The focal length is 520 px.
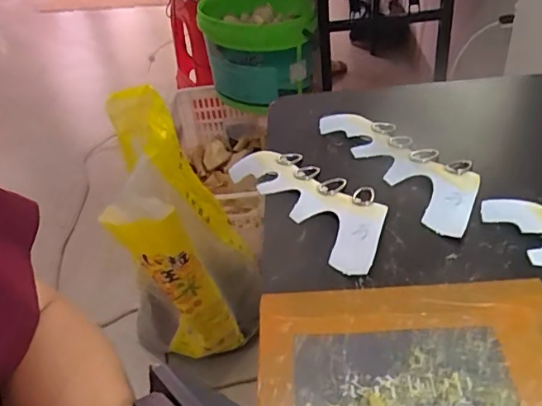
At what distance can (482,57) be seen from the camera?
1414 millimetres

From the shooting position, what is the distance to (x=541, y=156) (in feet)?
3.036

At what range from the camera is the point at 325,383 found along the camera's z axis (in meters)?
0.354

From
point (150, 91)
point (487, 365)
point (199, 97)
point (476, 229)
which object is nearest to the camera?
point (487, 365)

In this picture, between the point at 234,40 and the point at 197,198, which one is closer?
the point at 197,198

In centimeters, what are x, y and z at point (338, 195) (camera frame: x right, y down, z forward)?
(6.7, -0.8, 51.4)

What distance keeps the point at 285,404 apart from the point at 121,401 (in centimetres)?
11.0

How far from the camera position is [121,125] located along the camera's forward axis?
90.3 cm

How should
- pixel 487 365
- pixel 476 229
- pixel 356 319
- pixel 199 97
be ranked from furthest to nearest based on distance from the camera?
pixel 199 97 > pixel 476 229 > pixel 356 319 > pixel 487 365

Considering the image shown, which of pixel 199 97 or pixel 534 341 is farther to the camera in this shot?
pixel 199 97

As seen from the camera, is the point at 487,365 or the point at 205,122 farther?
the point at 205,122

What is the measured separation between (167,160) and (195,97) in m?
0.845

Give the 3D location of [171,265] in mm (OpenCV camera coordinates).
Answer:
(-169, 106, 878)

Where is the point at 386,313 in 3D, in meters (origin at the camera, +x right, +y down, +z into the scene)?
(0.089, 0.085, 0.401)

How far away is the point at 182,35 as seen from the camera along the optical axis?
7.033ft

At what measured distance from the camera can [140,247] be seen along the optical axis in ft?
2.816

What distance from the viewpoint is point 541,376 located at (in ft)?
1.127

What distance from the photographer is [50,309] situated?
13.38 inches

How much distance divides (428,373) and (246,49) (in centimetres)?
118.6

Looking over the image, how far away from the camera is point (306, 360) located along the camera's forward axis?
14.59 inches

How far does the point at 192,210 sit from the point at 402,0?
2.050 metres

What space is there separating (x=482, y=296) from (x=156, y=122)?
0.689 m

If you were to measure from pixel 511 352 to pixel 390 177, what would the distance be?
223 mm
